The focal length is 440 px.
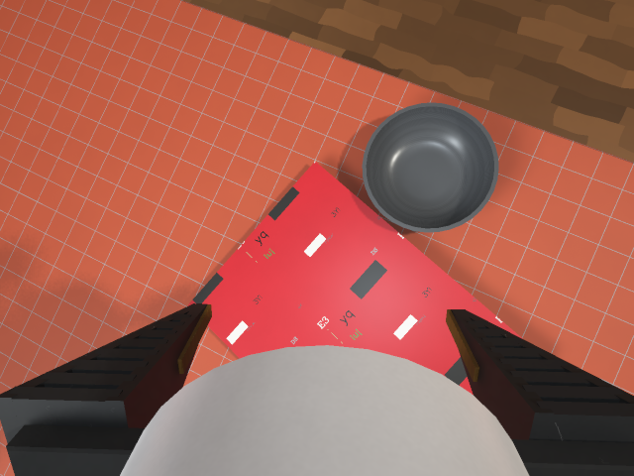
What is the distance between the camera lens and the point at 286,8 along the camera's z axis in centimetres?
112.2

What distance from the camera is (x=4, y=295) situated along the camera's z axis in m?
0.40

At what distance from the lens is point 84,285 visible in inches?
15.39

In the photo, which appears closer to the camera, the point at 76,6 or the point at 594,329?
the point at 594,329

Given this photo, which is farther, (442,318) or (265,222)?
(265,222)

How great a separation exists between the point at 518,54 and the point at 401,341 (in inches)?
36.94

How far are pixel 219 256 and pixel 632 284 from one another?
317 mm

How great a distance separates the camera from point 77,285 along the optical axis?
1.286 ft

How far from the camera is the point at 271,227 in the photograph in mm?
357

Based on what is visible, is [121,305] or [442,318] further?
[121,305]

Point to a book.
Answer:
(337, 284)

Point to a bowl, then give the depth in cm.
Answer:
(430,167), 35.0 cm

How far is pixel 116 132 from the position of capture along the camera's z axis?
403mm

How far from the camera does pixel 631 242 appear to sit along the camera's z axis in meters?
0.32

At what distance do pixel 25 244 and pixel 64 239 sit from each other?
0.04 metres

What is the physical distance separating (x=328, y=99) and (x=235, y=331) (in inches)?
8.16

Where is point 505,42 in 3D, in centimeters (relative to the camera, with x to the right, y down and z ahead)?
(43.8, -45.4, 102.3)

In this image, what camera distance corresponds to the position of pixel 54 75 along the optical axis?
16.54 inches

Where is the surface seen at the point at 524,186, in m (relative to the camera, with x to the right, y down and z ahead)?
(0.160, -0.039, 0.340)
